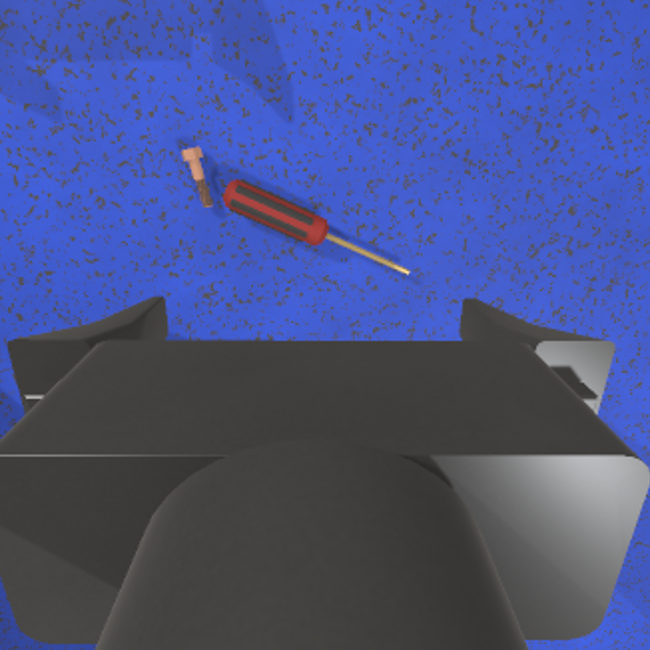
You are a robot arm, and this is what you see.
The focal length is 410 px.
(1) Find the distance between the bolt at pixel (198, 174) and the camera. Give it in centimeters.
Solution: Its depth is about 20.7 cm.
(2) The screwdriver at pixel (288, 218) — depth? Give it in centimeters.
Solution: Maybe 21.0 cm.
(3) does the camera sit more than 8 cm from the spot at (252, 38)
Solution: yes
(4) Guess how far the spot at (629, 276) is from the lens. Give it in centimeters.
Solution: The depth is 25.0 cm.
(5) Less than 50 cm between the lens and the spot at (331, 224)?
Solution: yes
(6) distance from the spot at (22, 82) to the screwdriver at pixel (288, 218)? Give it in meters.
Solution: About 0.151 m apart.
